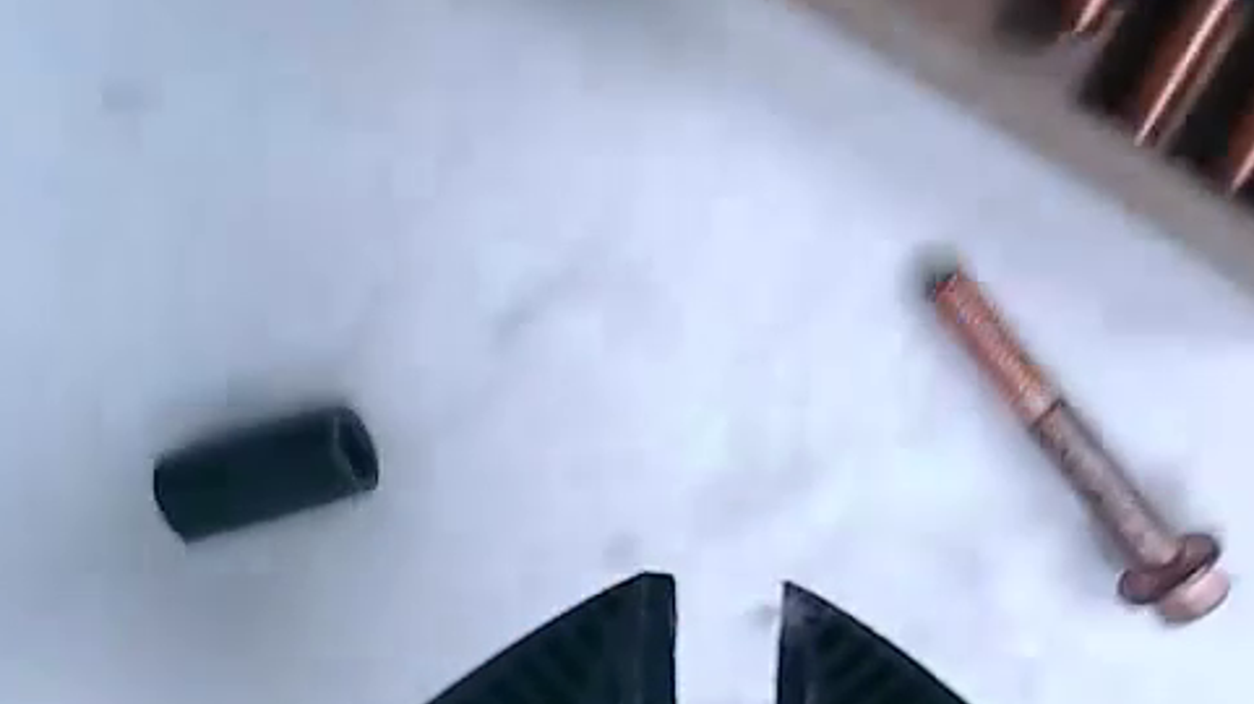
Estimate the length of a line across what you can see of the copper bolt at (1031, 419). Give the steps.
Physical size ~ 7.1 cm
Endpoints: (936, 316), (1209, 610)
Apparent size = sqrt((1209 - 936)**2 + (610 - 316)**2) = 401 px
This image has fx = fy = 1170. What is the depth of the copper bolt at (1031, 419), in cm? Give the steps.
Depth = focal length * physical size / apparent size = 1170 * 7.1 / 401 = 20.7 cm
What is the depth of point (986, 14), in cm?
19.2
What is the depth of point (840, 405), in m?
0.21
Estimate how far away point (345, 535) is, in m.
0.22
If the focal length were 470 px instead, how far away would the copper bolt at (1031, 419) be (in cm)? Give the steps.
Depth = focal length * physical size / apparent size = 470 * 7.1 / 401 = 8.3 cm
